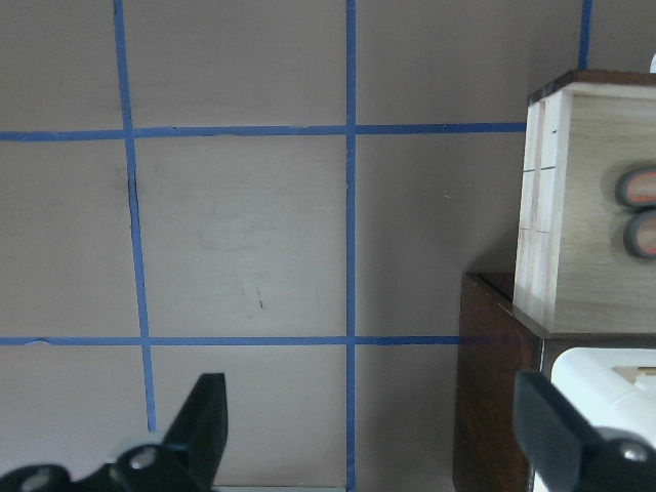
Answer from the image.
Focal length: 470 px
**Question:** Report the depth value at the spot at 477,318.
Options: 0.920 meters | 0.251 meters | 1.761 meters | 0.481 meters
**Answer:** 0.481 meters

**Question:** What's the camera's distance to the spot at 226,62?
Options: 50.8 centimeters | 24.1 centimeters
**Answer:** 50.8 centimeters

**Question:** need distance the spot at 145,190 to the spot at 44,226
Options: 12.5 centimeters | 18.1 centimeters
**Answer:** 12.5 centimeters

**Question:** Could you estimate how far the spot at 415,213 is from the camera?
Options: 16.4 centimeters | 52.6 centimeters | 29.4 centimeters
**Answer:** 52.6 centimeters

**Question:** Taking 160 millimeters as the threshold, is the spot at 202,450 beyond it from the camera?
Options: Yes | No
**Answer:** No

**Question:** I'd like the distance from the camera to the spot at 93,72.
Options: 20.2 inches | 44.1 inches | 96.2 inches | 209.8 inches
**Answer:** 20.2 inches

